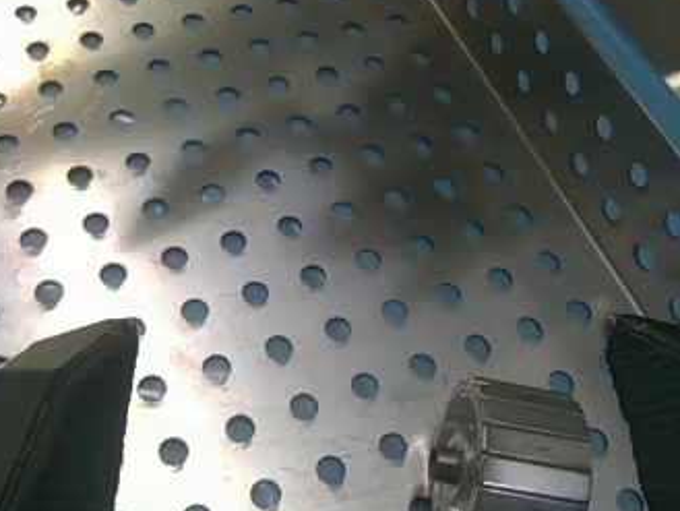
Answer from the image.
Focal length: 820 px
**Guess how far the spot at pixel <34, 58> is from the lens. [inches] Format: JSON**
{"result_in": 8.5}

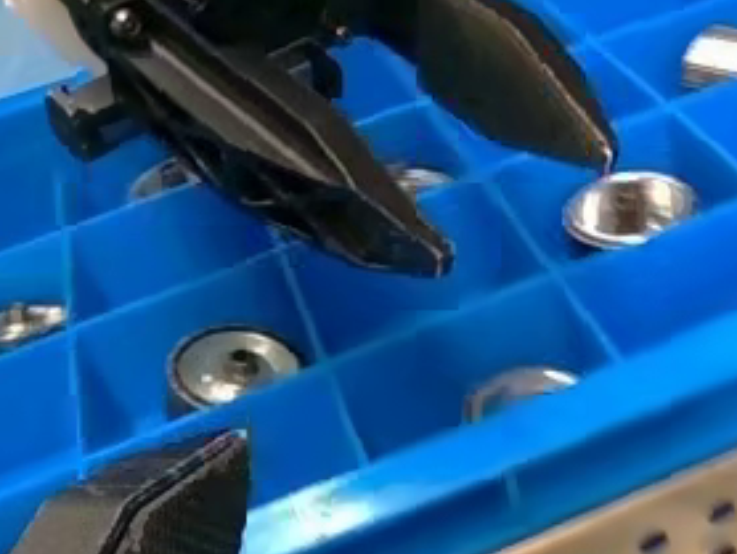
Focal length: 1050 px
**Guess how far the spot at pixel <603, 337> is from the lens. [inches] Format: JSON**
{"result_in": 8.5}

